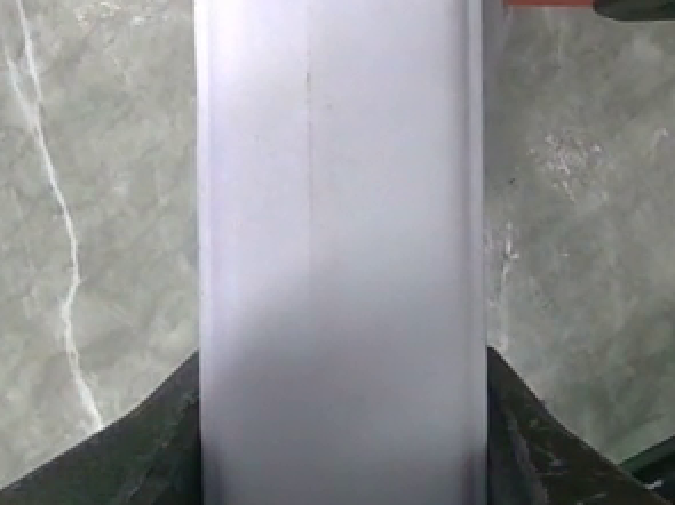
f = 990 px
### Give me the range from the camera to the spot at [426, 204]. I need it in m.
0.098 meters

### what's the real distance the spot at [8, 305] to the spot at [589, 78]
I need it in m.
0.165 meters

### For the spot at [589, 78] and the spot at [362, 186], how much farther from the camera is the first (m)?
0.145 meters

